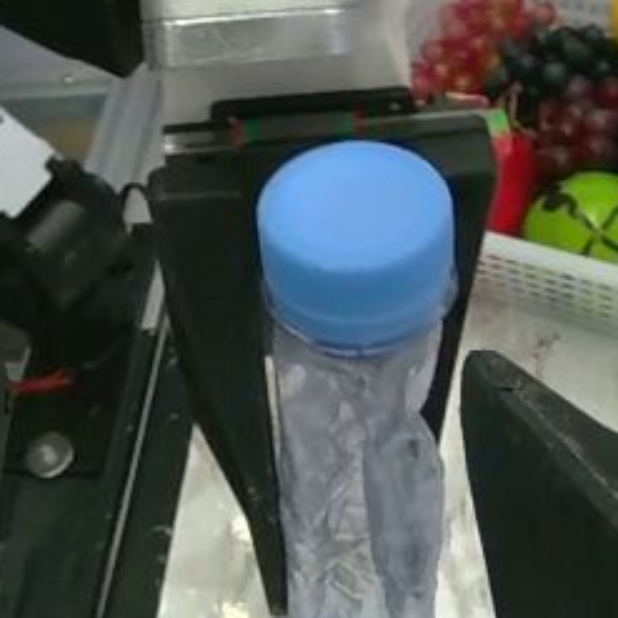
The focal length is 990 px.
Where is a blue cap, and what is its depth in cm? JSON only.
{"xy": [356, 213], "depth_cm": 15.7}
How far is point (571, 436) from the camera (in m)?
0.105
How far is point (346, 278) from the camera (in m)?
0.152
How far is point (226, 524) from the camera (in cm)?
56.2
